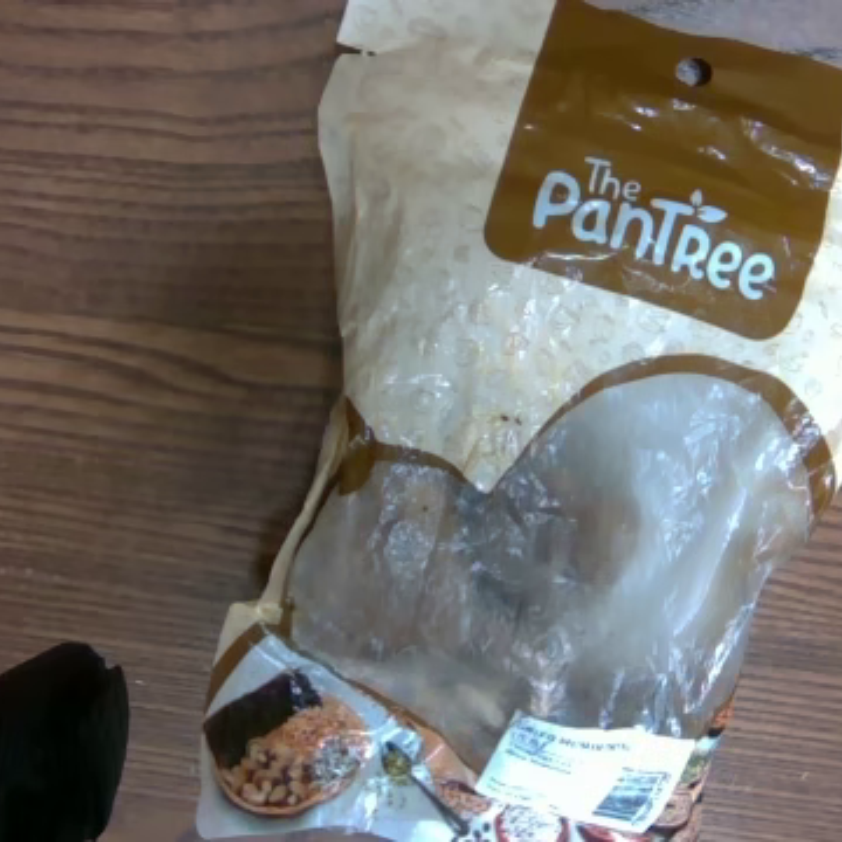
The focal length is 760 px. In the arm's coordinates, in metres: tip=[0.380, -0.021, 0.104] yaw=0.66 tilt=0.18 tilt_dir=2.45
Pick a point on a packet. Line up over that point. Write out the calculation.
Packet: at (672, 230)
Going straight down, the gripper lands at: (488, 480)
Error right in the picture ≈ 0.038 m
Error up in the picture ≈ 0.054 m
Picture right, in the arm's axes = (cos(yaw), sin(yaw)) = (cos(0.66), sin(0.66)) = (0.790, 0.613)
Picture up, in the arm's axes = (-sin(yaw), cos(yaw)) = (-0.613, 0.790)
Move = error right × picture right + error up × picture up = 0.038 × (0.790, 0.613) + 0.054 × (-0.613, 0.790) = (-0.003, 0.066) m
New position = tip + move = (0.380, -0.021) + (-0.003, 0.066) = (0.377, 0.045) m
Distance to move = √((-0.003)² + 0.066²) = 0.066 m
Already lined up (within 0.02 m)? 0.066 ≥ 0.02, so no
